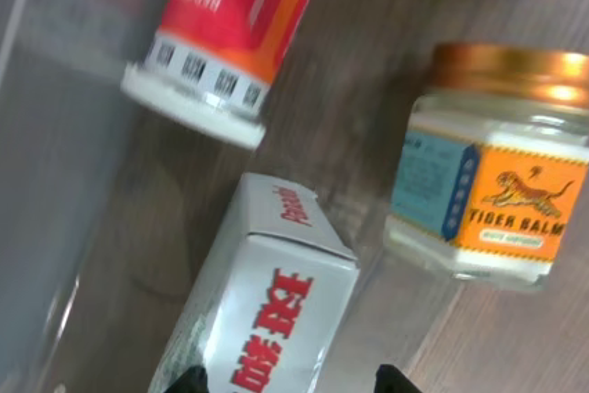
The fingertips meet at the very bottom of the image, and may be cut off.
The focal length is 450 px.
How much approach distance remains between the fingertips and the white cap? 25 mm
Which side would I find the white cap on relative to my fingers, left or right? left
you're the gripper. is the box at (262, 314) less than 8.4 mm from your fingertips? no
What vertical offset, in the gripper frame, lies between the white cap and the gripper's approach axis? up: 50 mm
